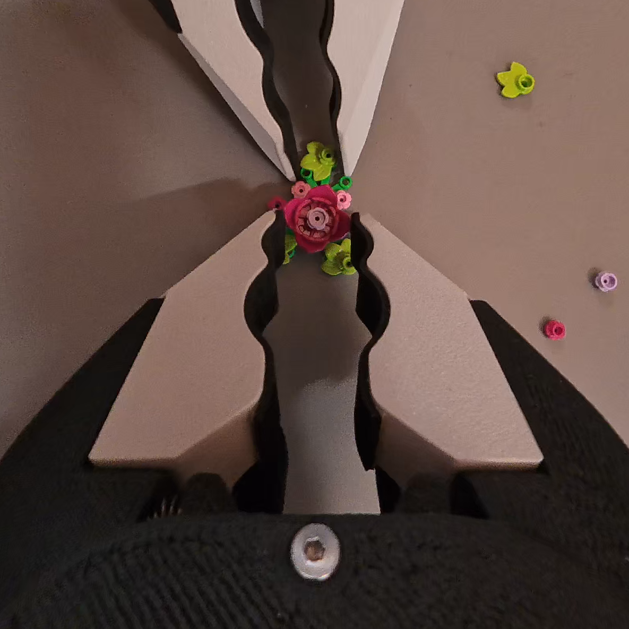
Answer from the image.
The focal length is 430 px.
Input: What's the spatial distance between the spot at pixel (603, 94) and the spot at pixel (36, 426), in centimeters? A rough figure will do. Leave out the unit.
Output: 22
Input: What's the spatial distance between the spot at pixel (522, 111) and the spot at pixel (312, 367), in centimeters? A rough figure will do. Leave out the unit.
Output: 14
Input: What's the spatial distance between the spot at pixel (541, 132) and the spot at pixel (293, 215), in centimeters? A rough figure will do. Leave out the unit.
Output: 11
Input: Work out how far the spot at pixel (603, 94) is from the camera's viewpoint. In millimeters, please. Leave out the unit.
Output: 169
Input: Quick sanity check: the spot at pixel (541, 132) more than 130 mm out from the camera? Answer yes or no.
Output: yes
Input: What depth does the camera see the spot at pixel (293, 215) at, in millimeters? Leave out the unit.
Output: 145
